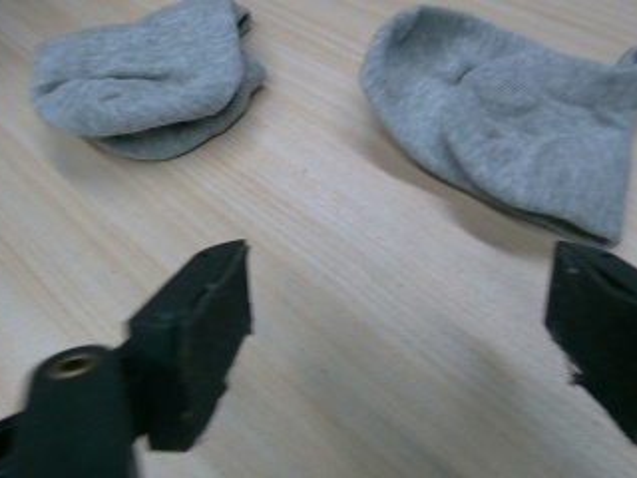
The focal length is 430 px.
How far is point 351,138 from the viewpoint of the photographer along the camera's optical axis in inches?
6.34

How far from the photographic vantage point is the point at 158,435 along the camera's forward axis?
0.067 metres

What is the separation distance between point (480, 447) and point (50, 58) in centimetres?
19.8

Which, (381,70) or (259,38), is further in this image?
(259,38)

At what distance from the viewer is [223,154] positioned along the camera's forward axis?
16.5 cm

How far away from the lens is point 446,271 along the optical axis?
0.428 feet

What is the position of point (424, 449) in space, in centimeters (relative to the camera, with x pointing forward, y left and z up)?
(10.8, -2.7, -5.4)

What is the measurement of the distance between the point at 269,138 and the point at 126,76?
5.9 centimetres

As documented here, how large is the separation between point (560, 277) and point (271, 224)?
92mm

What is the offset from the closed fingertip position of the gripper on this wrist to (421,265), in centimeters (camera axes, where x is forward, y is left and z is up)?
(2.1, -1.2, -0.2)

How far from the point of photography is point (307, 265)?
0.138 m

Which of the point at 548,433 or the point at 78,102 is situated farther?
the point at 78,102

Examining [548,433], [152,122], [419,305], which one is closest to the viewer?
[548,433]

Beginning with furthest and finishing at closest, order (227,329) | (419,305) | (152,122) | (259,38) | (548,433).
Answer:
(259,38) > (152,122) > (419,305) > (548,433) > (227,329)

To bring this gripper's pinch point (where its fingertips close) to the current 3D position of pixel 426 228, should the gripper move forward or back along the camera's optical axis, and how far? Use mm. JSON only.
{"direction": "forward", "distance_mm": 28}

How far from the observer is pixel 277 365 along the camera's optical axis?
4.88 inches

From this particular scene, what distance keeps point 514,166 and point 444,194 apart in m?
0.024

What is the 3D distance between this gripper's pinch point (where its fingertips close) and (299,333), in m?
0.037

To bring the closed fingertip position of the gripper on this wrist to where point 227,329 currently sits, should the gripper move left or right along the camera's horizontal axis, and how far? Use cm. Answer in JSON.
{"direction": "left", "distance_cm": 3.6}

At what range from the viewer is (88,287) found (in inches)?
5.68

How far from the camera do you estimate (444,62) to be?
16.0 cm

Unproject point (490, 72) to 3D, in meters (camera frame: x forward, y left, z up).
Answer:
(0.147, -0.061, 0.059)

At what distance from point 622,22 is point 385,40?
0.115m

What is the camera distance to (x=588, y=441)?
10.3cm

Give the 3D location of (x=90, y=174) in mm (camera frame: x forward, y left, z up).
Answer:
(168, 84, 24)

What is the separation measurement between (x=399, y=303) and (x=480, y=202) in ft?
0.150

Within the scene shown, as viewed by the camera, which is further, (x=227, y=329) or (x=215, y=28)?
(x=215, y=28)
